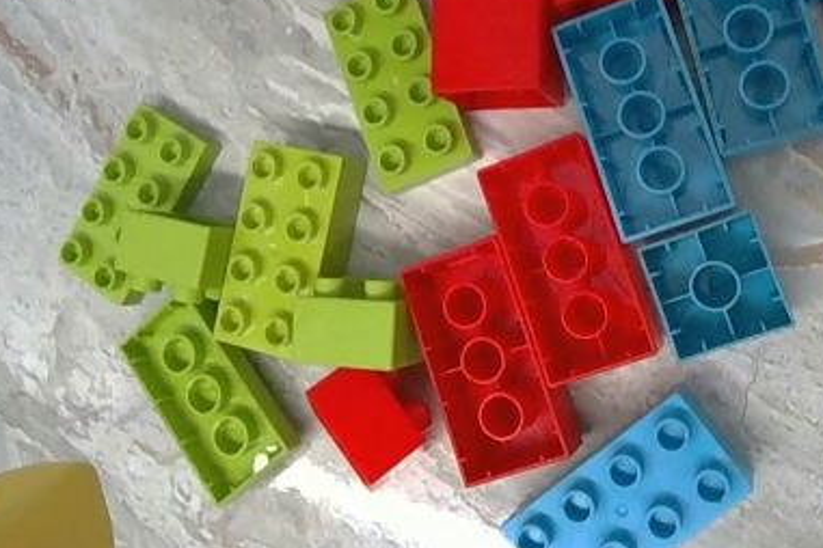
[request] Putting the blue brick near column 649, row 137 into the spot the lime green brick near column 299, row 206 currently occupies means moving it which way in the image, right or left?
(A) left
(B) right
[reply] A
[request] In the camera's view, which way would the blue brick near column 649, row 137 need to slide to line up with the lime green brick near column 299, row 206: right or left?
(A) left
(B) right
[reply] A
